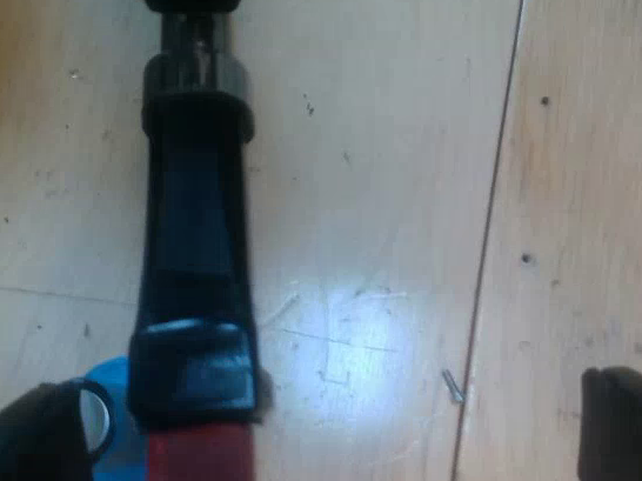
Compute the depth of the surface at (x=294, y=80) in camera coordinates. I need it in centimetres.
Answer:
30.7 cm.
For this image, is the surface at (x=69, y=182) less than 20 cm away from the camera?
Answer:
No.
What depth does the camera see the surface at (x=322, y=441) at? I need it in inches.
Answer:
10.5 in.
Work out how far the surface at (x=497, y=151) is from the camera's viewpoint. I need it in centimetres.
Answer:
30.2 cm.
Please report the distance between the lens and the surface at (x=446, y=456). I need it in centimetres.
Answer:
26.7 cm.
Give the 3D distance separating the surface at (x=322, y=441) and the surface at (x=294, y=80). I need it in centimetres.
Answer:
15.0 cm.
